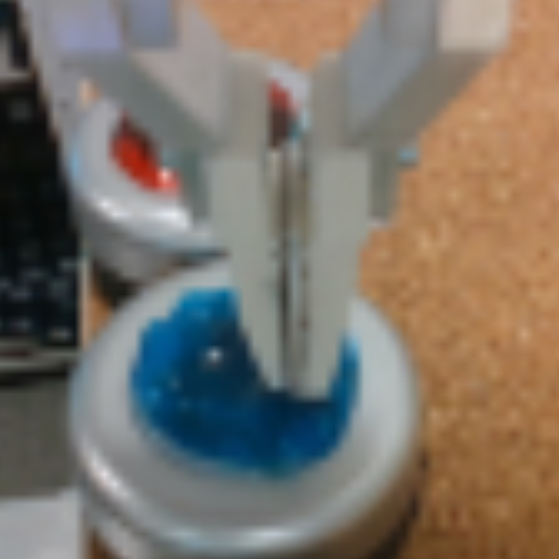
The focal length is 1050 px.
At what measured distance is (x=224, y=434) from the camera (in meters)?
0.185

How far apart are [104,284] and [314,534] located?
100 mm

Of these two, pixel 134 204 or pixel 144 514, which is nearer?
pixel 144 514

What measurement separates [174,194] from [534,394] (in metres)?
0.093

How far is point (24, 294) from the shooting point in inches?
75.03

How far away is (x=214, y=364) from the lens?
0.191m

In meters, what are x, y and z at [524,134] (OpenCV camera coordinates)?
(0.070, -0.041, 0.299)

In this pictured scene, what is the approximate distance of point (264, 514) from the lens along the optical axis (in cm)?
18.2

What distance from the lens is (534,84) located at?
1.029ft

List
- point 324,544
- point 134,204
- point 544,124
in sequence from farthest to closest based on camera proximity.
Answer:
point 544,124, point 134,204, point 324,544

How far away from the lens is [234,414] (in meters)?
0.185

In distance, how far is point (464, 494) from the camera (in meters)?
0.222

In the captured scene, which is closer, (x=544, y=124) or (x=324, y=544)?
(x=324, y=544)

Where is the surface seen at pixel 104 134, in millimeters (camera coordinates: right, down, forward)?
(-40, -34, 248)

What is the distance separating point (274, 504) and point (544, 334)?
97mm

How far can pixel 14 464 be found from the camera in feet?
5.914

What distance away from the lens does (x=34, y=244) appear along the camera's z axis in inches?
76.35

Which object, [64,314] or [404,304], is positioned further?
[64,314]

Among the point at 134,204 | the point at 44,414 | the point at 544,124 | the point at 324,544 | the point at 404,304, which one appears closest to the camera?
the point at 324,544

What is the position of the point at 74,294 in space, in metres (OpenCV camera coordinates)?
(-0.366, 0.028, 1.903)

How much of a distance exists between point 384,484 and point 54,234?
181.2cm

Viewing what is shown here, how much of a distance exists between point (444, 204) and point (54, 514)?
527mm
